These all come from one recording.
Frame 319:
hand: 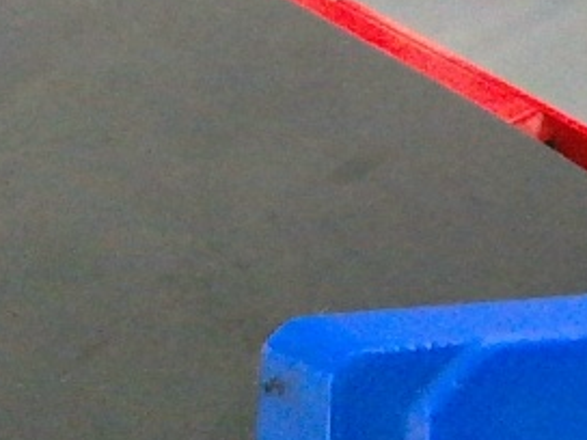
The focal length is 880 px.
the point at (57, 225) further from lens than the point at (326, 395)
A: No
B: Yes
B

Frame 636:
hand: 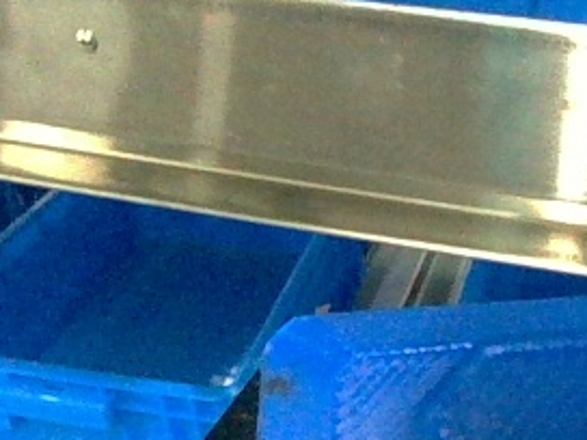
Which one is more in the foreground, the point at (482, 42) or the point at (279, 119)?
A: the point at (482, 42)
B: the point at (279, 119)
A

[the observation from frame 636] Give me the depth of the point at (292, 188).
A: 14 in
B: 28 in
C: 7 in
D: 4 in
A

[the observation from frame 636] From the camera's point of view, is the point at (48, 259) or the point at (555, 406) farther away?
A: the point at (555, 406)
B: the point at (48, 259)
B

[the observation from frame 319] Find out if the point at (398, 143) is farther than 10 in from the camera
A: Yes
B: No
A

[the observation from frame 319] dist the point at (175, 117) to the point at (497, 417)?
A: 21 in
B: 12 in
A

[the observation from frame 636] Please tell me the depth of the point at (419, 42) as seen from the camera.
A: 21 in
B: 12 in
B

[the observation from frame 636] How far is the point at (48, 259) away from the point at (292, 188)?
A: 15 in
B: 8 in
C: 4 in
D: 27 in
D

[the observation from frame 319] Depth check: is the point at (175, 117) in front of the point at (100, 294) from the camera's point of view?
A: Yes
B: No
B

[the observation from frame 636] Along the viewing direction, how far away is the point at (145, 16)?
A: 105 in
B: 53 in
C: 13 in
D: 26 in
C

